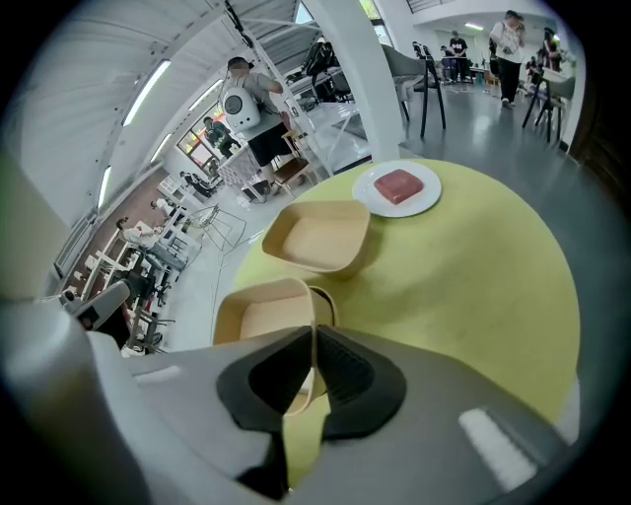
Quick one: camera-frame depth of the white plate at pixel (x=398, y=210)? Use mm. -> 207
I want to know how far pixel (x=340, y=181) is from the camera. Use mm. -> 311
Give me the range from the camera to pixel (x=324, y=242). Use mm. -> 245
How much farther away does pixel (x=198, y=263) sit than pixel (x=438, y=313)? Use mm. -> 2084
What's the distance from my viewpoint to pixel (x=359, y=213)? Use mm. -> 215
